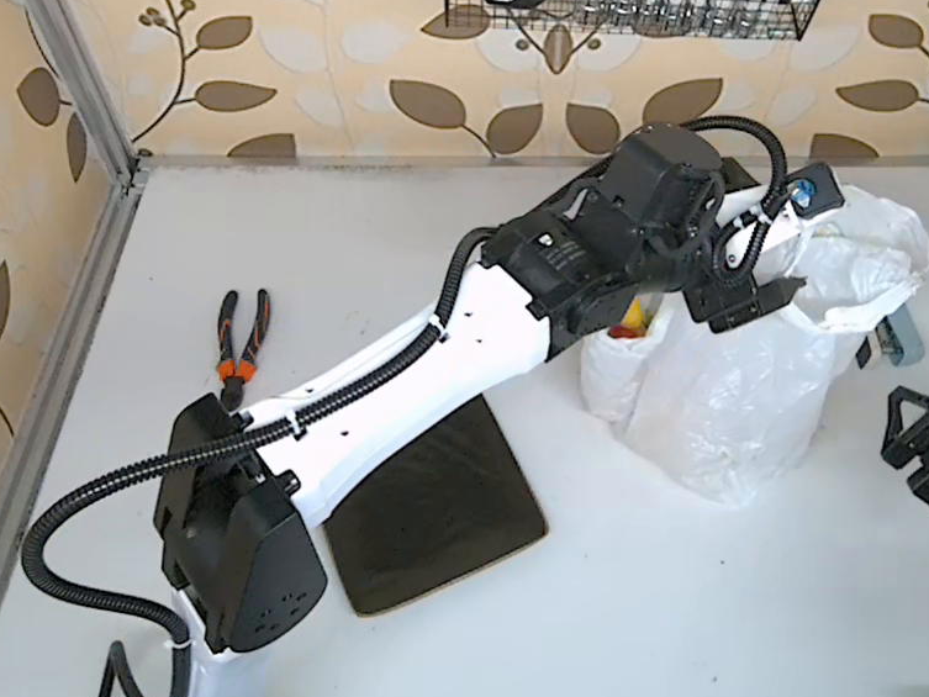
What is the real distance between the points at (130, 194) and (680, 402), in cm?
79.8
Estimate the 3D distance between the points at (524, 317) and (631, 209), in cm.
10.2
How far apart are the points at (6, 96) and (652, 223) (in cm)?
82.0
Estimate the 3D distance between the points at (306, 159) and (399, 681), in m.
0.688
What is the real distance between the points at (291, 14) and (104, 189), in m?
0.402
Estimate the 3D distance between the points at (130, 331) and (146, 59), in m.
0.343
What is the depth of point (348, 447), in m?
0.483
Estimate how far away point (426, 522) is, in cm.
90.1
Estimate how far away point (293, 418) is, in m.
0.475
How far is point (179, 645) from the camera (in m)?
0.539
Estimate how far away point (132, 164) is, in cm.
126.6
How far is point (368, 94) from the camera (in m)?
1.188
